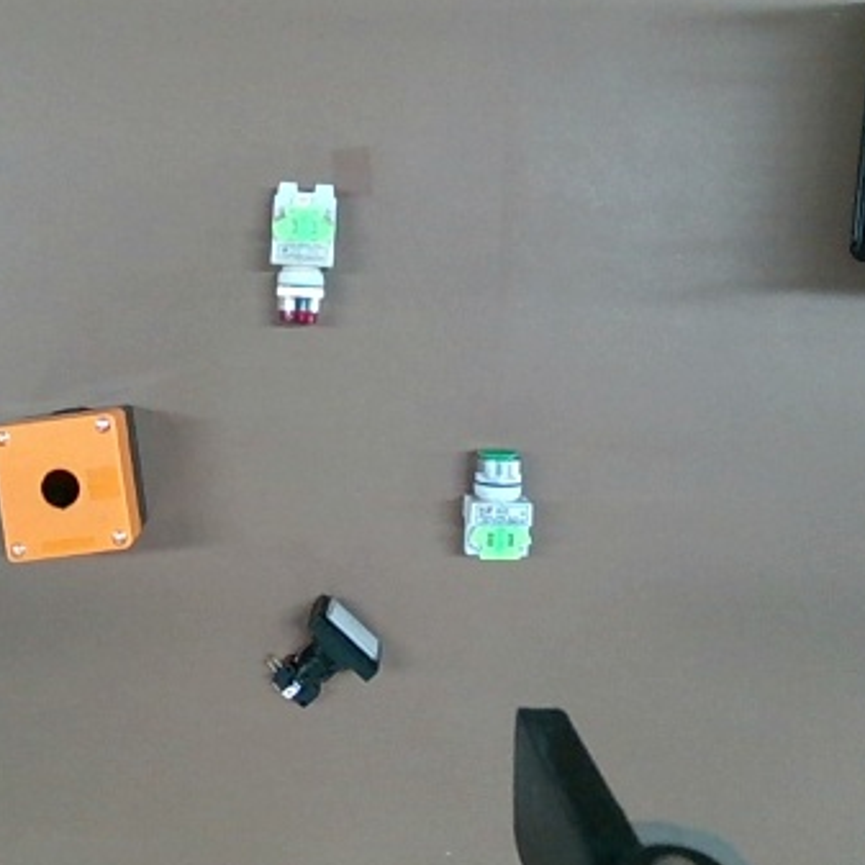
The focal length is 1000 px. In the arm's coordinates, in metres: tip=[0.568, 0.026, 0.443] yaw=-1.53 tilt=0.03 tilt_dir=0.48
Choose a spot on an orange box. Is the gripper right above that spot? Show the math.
Orange box: at (62, 465)
Spot straight below the gripper: (285, 417)
Offset right in the image ~ -0.124 m
Offset up in the image ~ -0.018 m
Image right, in the arm's axes = (cos(yaw), sin(yaw)) = (cos(-1.53), sin(-1.53)) = (0.041, -0.999)
Image up, in the arm's axes = (-sin(yaw), cos(yaw)) = (0.999, 0.041)
Move = offset right * image right + offset up * image up = -0.124 * (0.041, -0.999) + (-0.018) * (0.999, 0.041) = (-0.023, 0.123) m
New position = tip + move = (0.568, 0.026) + (-0.023, 0.123) = (0.545, 0.149) m
Length of the move = sqrt((-0.023)**2 + 0.123**2) = 0.125 m
Lined up (within 0.02 m)? 0.125 >= 0.02, so no
